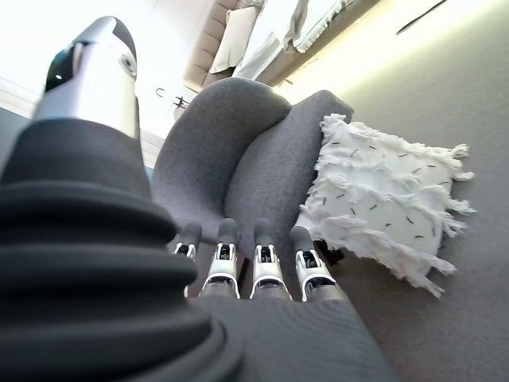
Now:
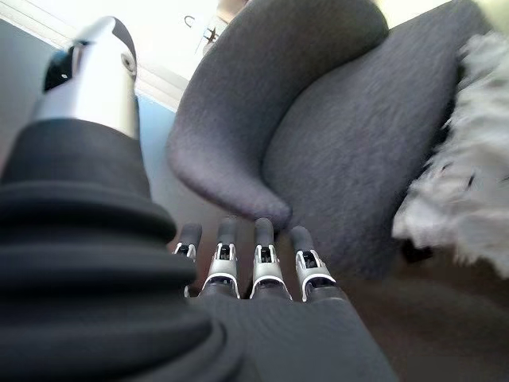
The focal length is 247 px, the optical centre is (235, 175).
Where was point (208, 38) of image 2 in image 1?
[177, 104]
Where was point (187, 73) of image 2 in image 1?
[161, 133]
